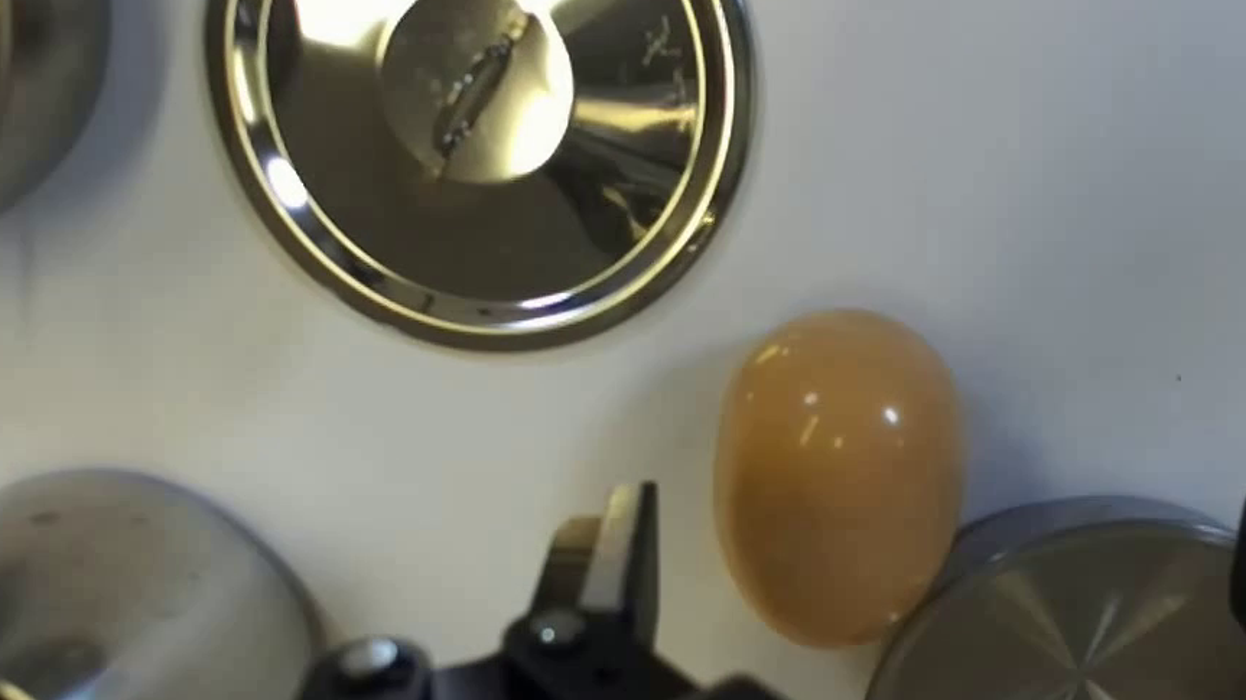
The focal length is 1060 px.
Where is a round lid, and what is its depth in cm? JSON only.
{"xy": [482, 100], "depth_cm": 19.4}
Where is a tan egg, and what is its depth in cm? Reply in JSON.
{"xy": [839, 475], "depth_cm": 17.3}
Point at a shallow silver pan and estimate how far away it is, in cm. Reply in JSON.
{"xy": [1087, 648], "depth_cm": 20.3}
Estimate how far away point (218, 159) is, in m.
0.20
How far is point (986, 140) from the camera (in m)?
0.19
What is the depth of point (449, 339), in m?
0.21
